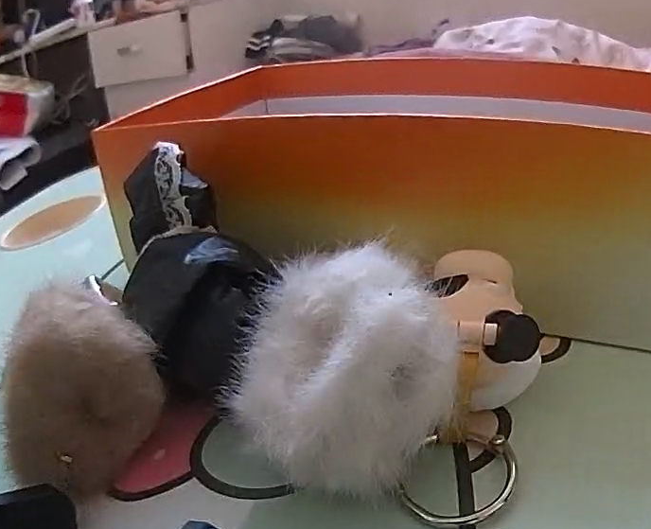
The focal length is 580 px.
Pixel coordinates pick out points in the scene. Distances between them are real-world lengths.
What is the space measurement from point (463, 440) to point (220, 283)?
7.5 centimetres

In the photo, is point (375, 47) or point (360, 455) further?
point (375, 47)

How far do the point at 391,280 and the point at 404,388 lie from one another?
0.079 ft

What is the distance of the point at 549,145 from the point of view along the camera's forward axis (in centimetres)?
13.8

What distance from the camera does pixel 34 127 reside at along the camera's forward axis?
1563 millimetres

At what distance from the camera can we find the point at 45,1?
1.771m

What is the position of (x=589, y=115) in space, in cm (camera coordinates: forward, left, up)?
(24.1, -11.6, 7.2)

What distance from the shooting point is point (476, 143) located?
0.148 meters

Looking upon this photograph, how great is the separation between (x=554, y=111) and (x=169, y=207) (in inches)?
6.98

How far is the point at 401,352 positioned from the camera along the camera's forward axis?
0.113 metres

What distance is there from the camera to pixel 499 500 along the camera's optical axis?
4.58 inches

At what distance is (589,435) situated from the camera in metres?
0.130

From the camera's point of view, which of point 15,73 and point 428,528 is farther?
point 15,73

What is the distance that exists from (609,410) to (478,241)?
0.060 meters

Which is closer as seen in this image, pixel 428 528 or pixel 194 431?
pixel 428 528

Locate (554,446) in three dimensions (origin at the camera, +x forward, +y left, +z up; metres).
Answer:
(0.129, -0.055, -0.044)

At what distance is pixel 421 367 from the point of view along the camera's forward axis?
0.114 metres
